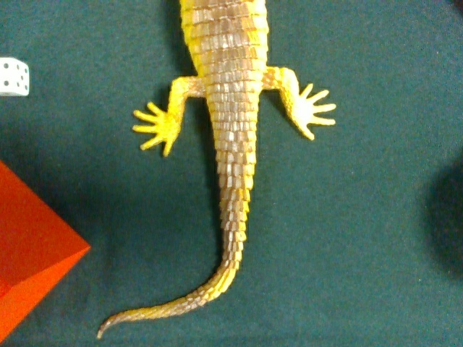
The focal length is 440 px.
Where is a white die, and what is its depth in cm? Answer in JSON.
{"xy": [13, 76], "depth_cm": 21.7}
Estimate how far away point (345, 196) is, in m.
0.231
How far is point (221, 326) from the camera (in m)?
0.232
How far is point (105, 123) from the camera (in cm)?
23.2
